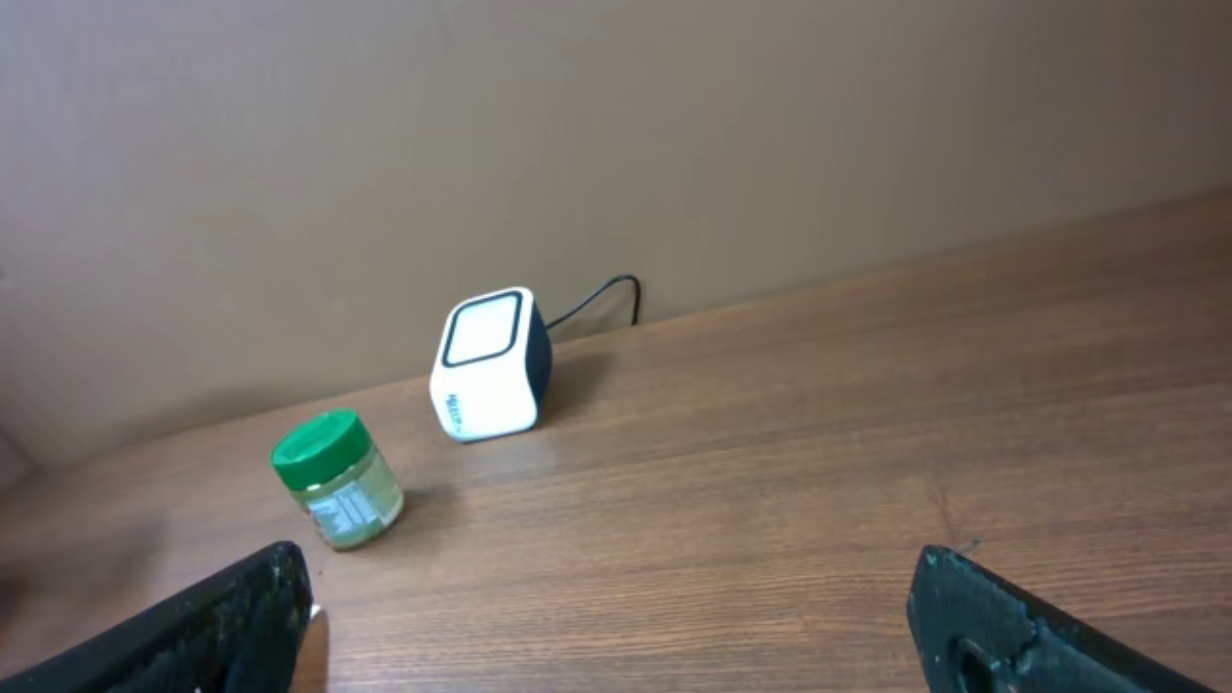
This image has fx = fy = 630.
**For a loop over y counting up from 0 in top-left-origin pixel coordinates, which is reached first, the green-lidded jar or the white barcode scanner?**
the white barcode scanner

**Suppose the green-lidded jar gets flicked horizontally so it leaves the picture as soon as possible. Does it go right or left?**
left

